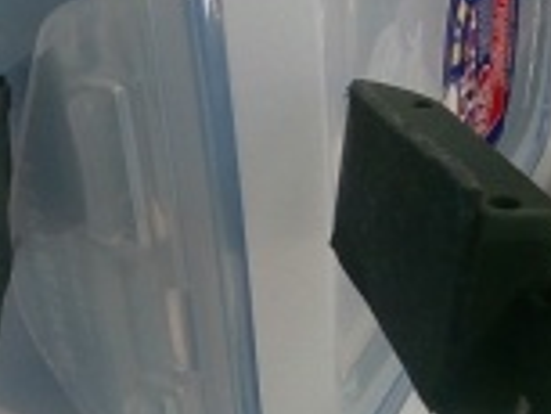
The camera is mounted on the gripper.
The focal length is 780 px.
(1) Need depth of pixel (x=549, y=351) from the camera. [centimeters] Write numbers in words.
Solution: eight centimetres
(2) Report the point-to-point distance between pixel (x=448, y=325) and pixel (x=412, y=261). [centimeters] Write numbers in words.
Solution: one centimetre
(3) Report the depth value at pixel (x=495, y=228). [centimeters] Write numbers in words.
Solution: eight centimetres
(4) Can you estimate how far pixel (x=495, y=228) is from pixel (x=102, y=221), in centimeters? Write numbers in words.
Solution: five centimetres
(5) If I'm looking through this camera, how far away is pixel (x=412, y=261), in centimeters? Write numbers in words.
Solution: nine centimetres
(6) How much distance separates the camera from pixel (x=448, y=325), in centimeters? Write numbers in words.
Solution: nine centimetres
